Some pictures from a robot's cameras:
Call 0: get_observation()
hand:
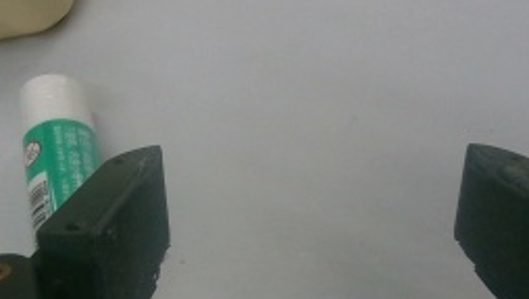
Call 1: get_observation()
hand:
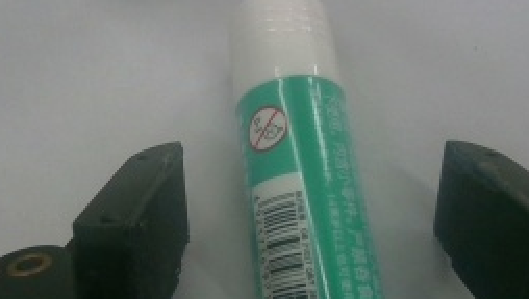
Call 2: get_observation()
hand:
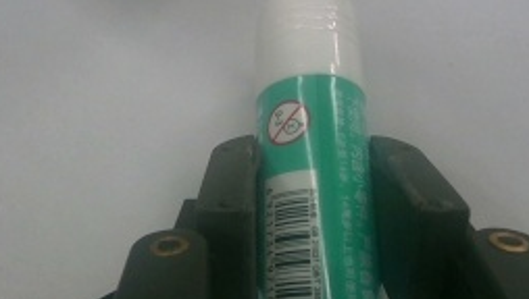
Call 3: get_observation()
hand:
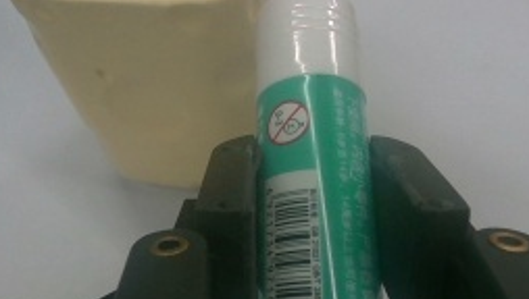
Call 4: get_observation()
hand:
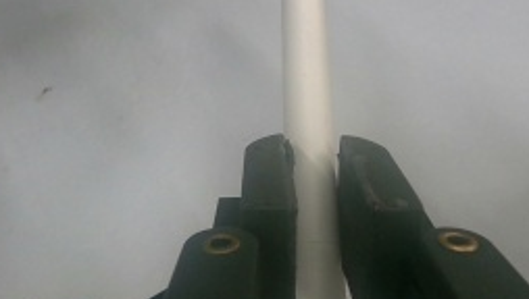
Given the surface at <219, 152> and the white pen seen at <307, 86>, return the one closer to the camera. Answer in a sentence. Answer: Of the surface at <219, 152> and the white pen seen at <307, 86>, the shallower in depth is the white pen seen at <307, 86>.
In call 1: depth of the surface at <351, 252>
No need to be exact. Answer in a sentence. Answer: From where the picture was taken, the surface at <351, 252> is about 3 inches away.
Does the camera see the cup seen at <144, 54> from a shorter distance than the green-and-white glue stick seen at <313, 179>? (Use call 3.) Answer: No
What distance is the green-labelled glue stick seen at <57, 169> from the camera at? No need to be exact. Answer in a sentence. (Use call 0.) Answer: The green-labelled glue stick seen at <57, 169> has a depth from the camera of 6 inches.
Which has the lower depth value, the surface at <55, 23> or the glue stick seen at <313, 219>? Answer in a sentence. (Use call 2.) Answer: Looking at the surface at <55, 23> and the glue stick seen at <313, 219>, what sits nearer the lens is the glue stick seen at <313, 219>.
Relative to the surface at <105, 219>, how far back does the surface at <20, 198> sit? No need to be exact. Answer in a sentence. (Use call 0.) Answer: The additional distance from the camera to the surface at <20, 198>, beyond the surface at <105, 219>, is 4 inches.
